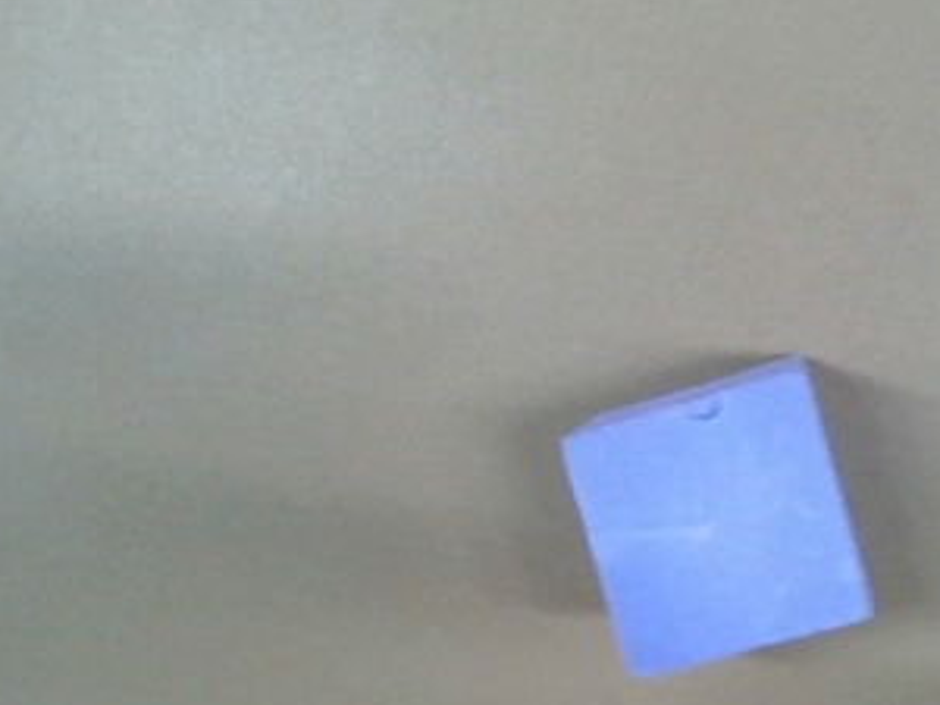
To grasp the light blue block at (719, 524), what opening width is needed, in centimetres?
6

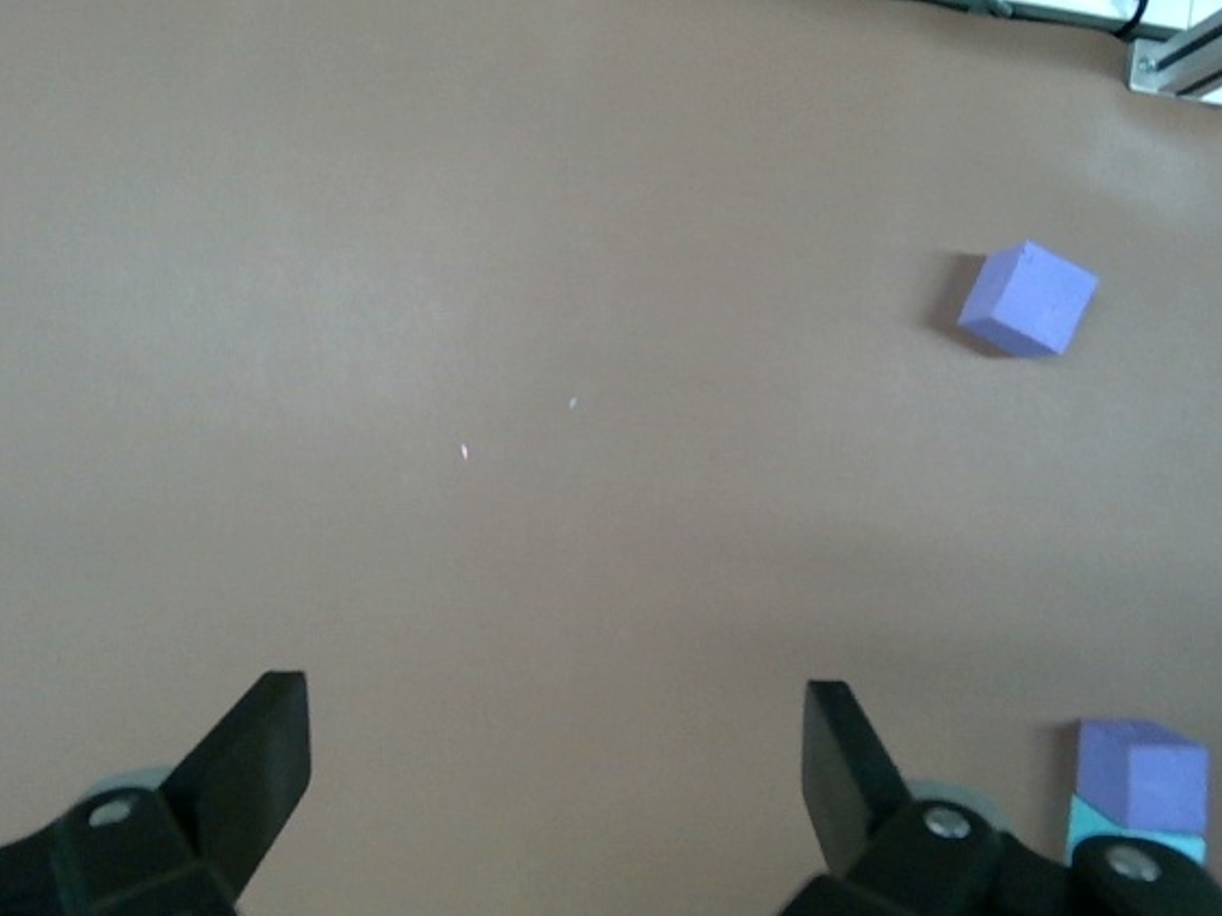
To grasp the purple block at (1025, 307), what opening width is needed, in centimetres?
8

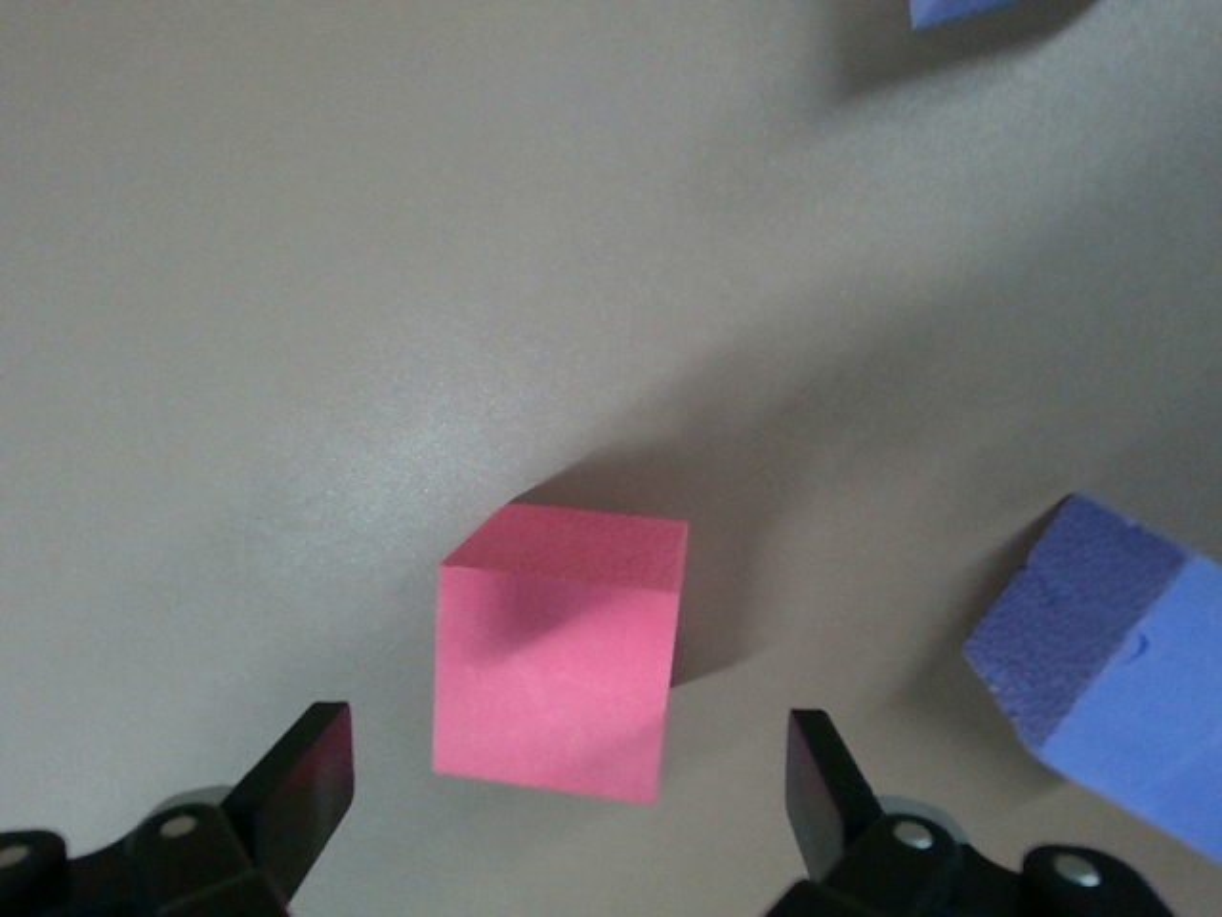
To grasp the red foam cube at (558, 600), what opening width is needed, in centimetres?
6

